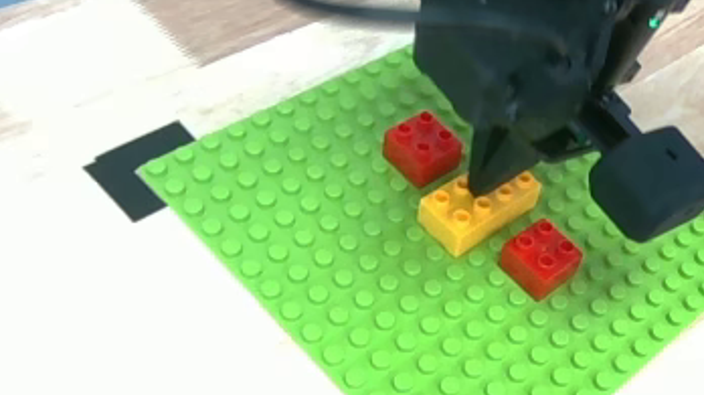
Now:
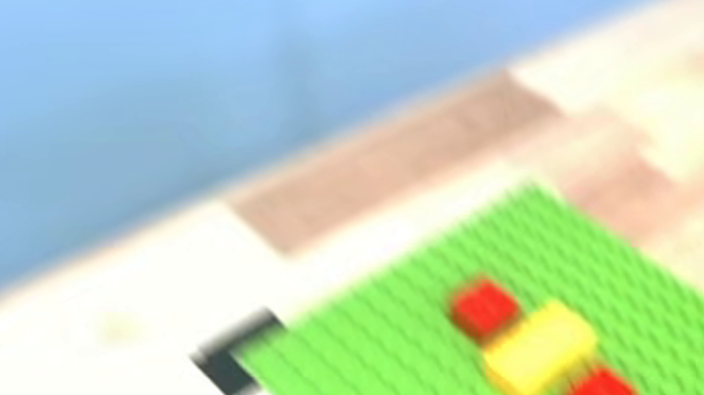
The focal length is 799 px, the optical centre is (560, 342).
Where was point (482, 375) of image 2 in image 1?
[415, 217]
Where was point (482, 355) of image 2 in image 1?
[417, 196]
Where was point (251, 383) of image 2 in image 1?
[154, 200]
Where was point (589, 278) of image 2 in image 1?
hidden
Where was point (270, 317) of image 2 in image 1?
[177, 128]
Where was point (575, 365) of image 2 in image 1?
[517, 220]
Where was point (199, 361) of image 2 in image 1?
[92, 169]
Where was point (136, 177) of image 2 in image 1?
out of view
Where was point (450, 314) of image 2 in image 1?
[383, 147]
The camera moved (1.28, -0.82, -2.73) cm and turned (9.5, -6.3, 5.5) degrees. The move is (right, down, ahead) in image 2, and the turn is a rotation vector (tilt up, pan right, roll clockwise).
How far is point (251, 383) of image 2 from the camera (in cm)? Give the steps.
In image 1: (154, 200)
Lens distortion: small
Corrected for the turn = (154, 200) rotated by (-9.5, 6.3, -5.5) degrees = (258, 370)
Disparity in y = 370 − 383 = -13 px
Pixels from centre = 370 − 342 = 28 px
Depth = (focal length × move down − pixels from centre × move ahead) ÷ disparity = (799 × (-0.82) − 28 × (-2.73)) ÷ (-13) = (-655.18 − (-76.44)) ÷ (-13) = -578.74 ÷ (-13) = 44.5 cm
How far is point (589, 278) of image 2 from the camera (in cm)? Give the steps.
In image 1: hidden, so can't triangulate
Depth by eye ≈ 54.1 cm
